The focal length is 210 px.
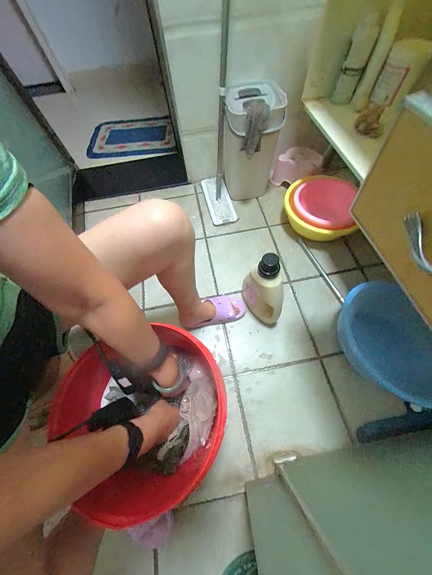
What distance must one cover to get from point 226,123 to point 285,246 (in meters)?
0.538

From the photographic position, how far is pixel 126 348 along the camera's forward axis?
31.5cm

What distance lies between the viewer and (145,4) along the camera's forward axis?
2.418 feet

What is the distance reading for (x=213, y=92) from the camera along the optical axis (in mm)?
740

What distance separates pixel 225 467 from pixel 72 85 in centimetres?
267.4

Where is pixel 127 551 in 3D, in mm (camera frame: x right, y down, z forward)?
(-234, 699, 542)

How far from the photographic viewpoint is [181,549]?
0.544m

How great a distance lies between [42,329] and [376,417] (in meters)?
0.959

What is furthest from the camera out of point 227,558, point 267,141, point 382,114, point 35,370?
point 267,141

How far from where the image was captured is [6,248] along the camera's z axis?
18.7 centimetres

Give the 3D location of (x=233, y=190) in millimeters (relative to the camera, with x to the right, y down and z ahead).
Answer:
(89, -502, 1057)

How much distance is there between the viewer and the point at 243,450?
60.8 centimetres

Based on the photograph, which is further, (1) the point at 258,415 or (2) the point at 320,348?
(2) the point at 320,348

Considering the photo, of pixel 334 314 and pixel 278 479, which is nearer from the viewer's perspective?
pixel 278 479

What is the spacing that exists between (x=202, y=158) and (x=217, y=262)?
20.64 inches

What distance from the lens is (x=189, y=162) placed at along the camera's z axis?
40.88 inches

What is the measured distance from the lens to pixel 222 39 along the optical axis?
0.632m

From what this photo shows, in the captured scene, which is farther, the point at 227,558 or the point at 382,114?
the point at 382,114

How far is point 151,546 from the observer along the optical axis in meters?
0.522

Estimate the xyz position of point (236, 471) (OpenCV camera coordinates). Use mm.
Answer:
(60, 527, 585)

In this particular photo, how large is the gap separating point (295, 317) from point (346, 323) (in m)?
0.164

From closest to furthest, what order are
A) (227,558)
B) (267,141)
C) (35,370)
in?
(35,370) < (227,558) < (267,141)

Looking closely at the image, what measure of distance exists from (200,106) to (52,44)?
157.8 cm
